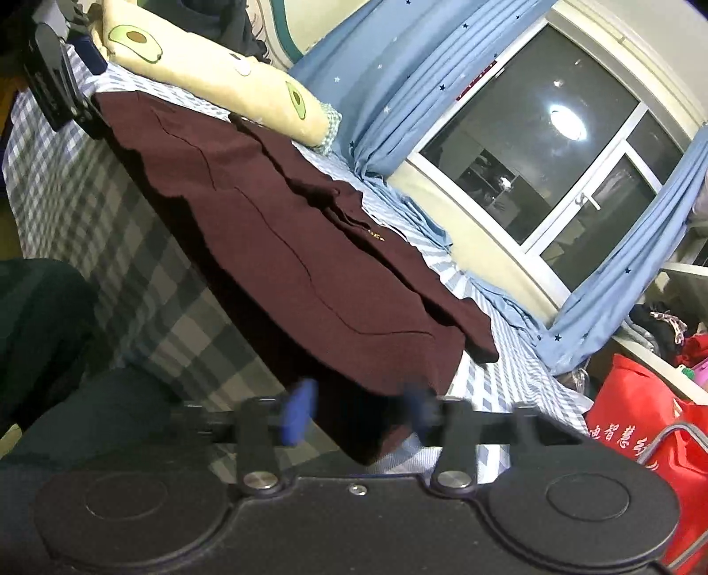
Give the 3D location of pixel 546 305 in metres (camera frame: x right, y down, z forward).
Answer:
(0.958, -0.004, 1.512)

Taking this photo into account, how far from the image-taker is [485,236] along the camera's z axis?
5.199ft

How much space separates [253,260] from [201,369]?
0.106m

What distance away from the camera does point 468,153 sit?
163.1 cm

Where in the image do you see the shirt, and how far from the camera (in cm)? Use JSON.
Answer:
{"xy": [288, 248], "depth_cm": 25.6}

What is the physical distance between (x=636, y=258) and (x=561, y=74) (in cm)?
118.4

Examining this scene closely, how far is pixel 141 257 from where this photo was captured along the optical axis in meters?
0.253

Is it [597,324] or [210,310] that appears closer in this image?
[210,310]

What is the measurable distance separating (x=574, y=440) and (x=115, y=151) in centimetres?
37.0

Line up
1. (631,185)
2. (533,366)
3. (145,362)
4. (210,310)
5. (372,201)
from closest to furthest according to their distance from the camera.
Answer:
(210,310)
(145,362)
(533,366)
(372,201)
(631,185)

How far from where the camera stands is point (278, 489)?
0.053 metres

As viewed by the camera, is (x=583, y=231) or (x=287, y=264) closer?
(x=287, y=264)

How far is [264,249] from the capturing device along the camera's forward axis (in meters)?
0.235

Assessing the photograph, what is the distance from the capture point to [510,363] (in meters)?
0.671

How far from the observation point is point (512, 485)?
0.051 metres

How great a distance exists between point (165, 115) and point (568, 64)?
7.182 ft

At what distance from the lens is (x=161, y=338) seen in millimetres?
248

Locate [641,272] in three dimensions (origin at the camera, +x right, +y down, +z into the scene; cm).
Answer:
(130.1, -15.5, 111.0)
